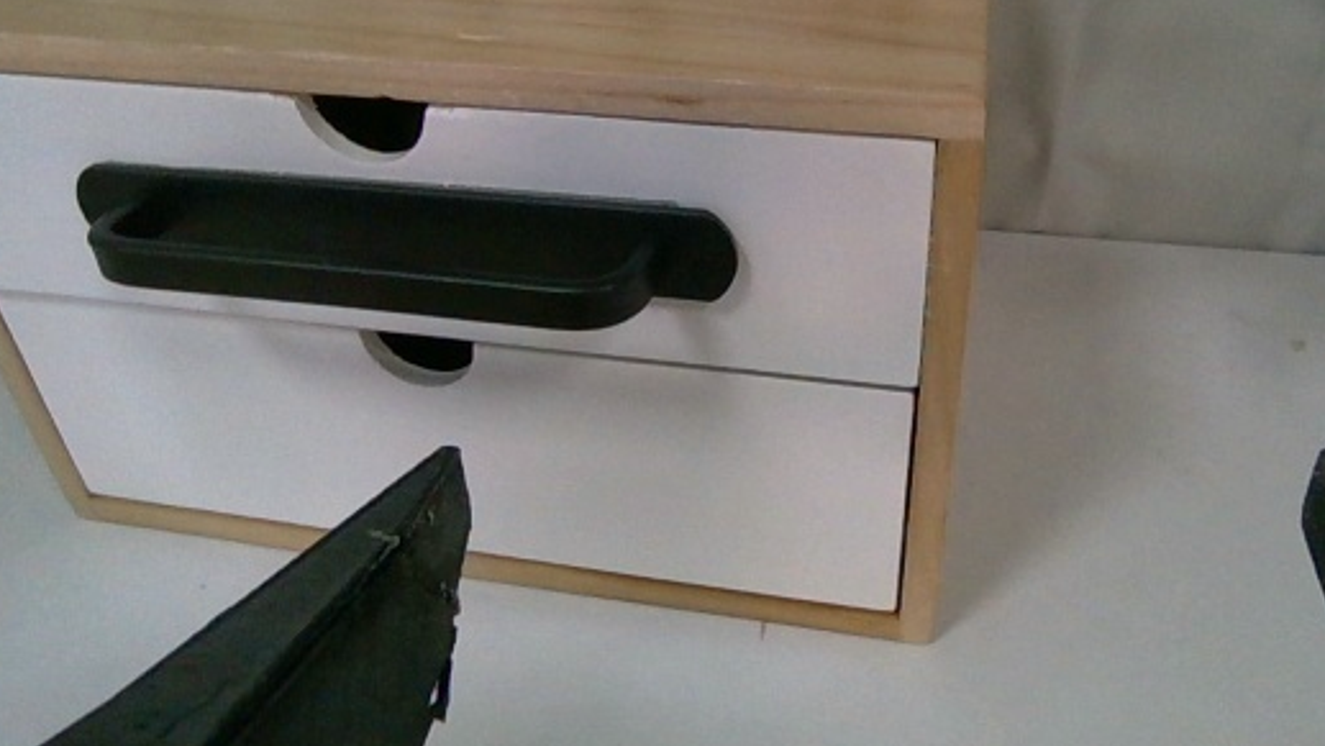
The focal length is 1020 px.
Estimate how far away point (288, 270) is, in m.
0.275
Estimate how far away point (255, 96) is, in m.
0.288
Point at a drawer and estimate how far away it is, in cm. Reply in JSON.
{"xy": [821, 244], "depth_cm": 27.8}
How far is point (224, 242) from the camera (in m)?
0.295
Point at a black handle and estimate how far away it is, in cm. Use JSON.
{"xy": [401, 244], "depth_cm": 28.8}
